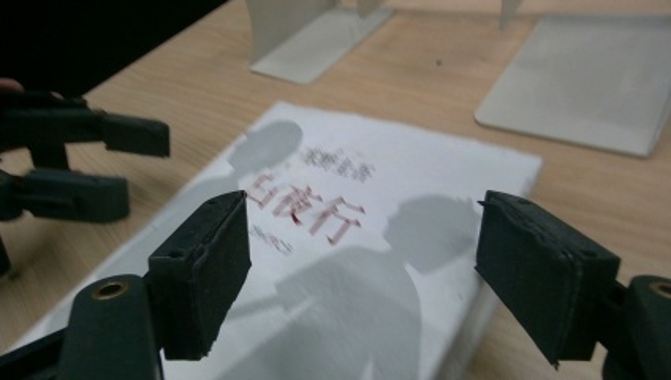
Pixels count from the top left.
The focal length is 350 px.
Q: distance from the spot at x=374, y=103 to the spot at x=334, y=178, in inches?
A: Roughly 4.6 in.
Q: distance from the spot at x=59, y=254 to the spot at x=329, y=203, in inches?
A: Roughly 8.5 in.
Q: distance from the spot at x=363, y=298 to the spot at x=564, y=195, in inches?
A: Roughly 4.4 in.
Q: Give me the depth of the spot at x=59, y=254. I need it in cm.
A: Looks like 23.6 cm.
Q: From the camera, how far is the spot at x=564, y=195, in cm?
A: About 15.6 cm from the camera.
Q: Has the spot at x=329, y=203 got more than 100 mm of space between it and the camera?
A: yes
